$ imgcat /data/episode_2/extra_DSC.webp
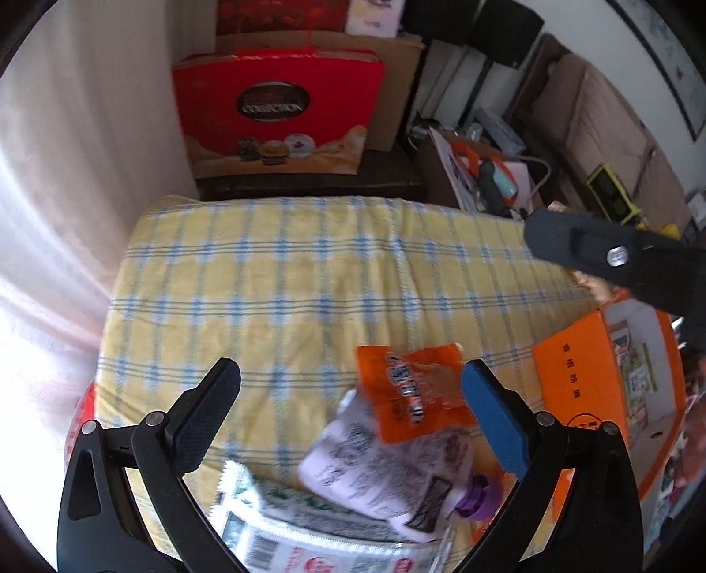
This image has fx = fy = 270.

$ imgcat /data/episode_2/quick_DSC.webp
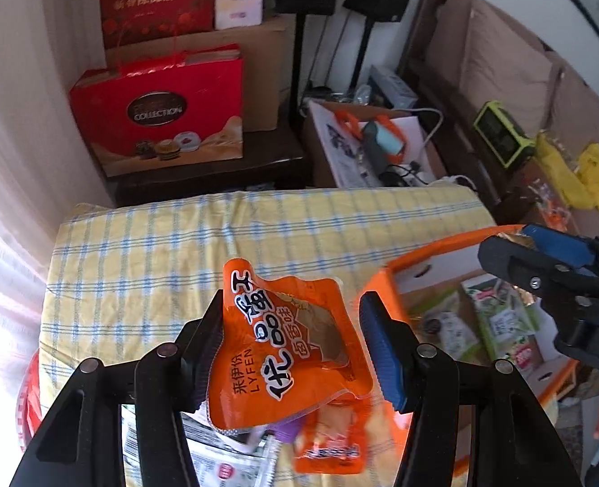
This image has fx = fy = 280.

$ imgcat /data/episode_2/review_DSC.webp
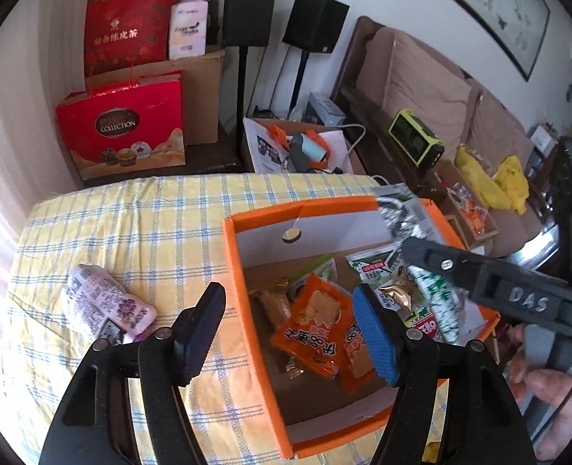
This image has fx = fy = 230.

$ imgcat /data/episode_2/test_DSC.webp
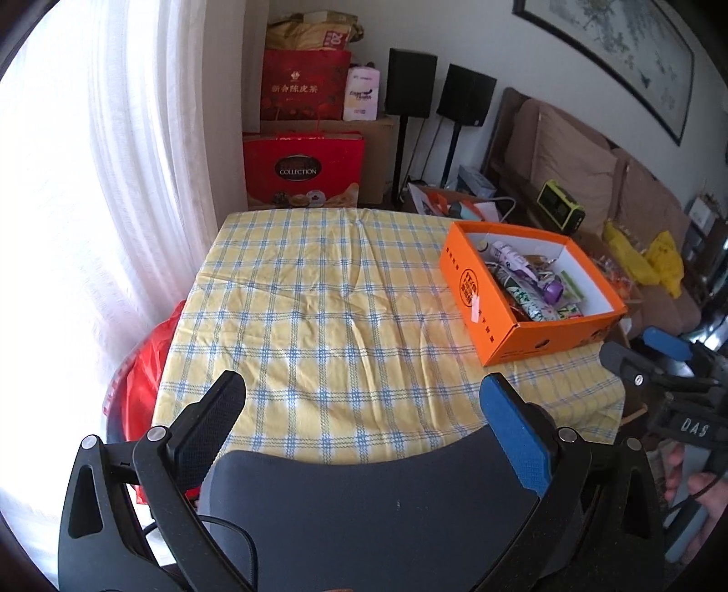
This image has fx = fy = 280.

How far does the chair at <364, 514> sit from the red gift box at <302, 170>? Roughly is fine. 69 centimeters.
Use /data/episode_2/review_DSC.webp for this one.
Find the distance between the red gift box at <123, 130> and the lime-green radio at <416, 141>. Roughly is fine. 69 centimeters.
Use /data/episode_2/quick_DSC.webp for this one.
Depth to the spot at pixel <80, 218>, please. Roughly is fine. 26 centimeters.
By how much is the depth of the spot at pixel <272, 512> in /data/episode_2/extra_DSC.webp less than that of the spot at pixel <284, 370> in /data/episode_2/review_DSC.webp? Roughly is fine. 8 centimeters.
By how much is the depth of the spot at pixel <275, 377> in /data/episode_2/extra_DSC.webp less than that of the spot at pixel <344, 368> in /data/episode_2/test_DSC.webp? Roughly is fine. 11 centimeters.
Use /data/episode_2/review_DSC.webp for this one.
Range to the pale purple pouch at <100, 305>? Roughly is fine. 15 centimeters.
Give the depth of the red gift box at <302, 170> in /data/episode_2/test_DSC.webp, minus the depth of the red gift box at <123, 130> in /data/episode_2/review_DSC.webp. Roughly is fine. 24 centimeters.
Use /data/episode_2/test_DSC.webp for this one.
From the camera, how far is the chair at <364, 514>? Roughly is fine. 15 centimeters.
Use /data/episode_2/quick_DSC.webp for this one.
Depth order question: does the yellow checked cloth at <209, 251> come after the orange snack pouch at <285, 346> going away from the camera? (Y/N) Y.
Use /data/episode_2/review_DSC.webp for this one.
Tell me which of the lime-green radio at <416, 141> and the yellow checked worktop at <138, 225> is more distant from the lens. The lime-green radio.
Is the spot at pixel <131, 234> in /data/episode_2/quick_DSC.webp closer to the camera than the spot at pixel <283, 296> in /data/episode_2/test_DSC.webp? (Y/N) Y.
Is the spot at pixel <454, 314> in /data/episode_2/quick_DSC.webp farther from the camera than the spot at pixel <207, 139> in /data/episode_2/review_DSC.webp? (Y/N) N.
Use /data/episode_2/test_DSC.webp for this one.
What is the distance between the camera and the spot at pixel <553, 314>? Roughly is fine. 29 centimeters.
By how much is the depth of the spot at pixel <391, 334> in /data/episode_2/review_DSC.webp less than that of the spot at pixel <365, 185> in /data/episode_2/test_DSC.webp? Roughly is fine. 72 centimeters.
